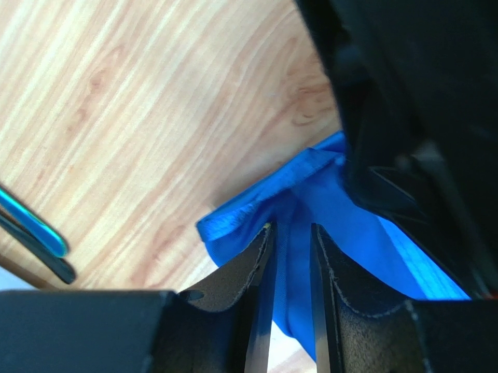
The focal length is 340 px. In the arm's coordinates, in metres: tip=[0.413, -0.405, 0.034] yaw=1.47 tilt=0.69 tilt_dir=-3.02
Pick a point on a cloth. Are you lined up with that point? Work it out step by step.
Cloth: pixel (298, 198)
Going straight down, the gripper lands at: (298, 224)
Offset right in the image ≈ 0.000 m
Offset up in the image ≈ 0.013 m
Image right, in the arm's axes = (cos(yaw), sin(yaw)) = (cos(1.47), sin(1.47)) = (0.101, 0.995)
Image up, in the arm's axes = (-sin(yaw), cos(yaw)) = (-0.995, 0.101)
Move = offset right * image right + offset up * image up = 0.000 * (0.101, 0.995) + 0.013 * (-0.995, 0.101) = (-0.013, 0.001) m
Target = tip + move = (0.413, -0.405) + (-0.013, 0.001) = (0.400, -0.404) m
Length of the move = sqrt((-0.013)^2 + 0.001^2) = 0.013 m
Lined up (within 0.02 m)? 0.013 < 0.02, so yes
